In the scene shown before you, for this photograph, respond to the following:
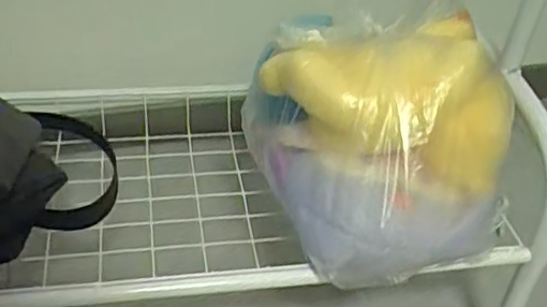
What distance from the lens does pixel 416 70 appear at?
56.7 cm

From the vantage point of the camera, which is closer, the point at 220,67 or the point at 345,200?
the point at 345,200

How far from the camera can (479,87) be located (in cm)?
57.5

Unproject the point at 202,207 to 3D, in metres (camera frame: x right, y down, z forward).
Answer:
(-0.077, 0.058, 0.710)

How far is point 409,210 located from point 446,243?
0.050 m

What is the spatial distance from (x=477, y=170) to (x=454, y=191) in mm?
30

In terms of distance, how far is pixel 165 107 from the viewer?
821 mm

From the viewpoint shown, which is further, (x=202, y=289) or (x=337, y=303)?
(x=337, y=303)

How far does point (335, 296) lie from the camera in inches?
31.01

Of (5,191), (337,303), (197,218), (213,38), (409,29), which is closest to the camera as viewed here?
(5,191)

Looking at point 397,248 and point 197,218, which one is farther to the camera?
point 197,218

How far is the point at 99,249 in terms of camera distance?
0.683 m

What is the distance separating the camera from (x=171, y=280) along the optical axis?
57.2cm

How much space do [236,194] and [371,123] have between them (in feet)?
0.750

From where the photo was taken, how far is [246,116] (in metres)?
0.693

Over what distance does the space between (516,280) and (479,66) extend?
230 mm

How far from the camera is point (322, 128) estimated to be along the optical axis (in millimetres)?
571

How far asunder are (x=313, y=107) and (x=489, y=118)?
156mm

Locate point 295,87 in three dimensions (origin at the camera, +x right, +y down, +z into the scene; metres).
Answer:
(0.019, -0.057, 0.567)

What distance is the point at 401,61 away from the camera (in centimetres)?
57.6

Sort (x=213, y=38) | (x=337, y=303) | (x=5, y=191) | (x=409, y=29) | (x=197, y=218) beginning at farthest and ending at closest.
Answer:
(x=213, y=38), (x=337, y=303), (x=197, y=218), (x=409, y=29), (x=5, y=191)

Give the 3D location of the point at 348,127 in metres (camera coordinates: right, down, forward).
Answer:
(0.062, -0.022, 0.549)

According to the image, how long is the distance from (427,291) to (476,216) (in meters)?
0.261
